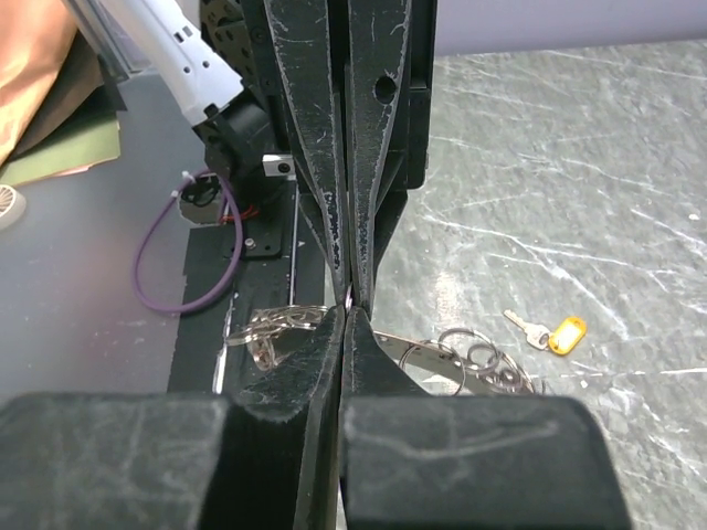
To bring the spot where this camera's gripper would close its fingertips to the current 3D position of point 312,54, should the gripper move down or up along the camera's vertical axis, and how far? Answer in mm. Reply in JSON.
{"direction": "up", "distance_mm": 89}

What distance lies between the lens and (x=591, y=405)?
406 millimetres

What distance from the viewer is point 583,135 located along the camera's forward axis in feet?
1.891

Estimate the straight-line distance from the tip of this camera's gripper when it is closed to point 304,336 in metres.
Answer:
0.313

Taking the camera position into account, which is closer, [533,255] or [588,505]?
[588,505]

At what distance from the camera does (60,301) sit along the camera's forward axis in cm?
49.3

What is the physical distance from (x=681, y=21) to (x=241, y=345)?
2.667ft

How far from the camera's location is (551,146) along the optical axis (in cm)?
57.0

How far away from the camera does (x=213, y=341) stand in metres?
0.457

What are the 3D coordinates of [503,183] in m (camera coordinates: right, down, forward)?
(0.177, -0.099, 0.543)

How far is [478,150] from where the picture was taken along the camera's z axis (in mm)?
573

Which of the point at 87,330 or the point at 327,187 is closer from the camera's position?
the point at 327,187

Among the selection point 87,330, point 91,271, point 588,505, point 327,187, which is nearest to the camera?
point 588,505

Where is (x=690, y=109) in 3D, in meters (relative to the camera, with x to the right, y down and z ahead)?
(0.451, -0.210, 0.588)

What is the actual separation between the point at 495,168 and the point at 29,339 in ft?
1.907

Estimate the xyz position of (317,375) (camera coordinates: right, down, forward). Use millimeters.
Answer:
(-9, 23, 87)

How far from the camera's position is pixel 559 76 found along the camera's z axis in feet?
2.090

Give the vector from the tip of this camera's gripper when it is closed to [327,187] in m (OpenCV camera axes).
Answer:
(-0.006, -0.045, 0.002)

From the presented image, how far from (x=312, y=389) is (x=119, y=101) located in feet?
2.353

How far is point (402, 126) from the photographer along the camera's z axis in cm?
17.5

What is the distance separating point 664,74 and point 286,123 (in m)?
0.687

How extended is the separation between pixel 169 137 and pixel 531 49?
22.85 inches

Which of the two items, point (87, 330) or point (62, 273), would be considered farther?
point (62, 273)

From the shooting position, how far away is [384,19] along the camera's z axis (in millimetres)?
143

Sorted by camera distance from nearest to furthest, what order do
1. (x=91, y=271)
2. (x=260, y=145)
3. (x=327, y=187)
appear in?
(x=327, y=187), (x=260, y=145), (x=91, y=271)

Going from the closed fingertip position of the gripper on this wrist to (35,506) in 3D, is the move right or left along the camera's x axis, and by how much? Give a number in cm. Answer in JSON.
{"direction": "left", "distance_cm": 1.7}

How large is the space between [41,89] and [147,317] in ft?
1.482
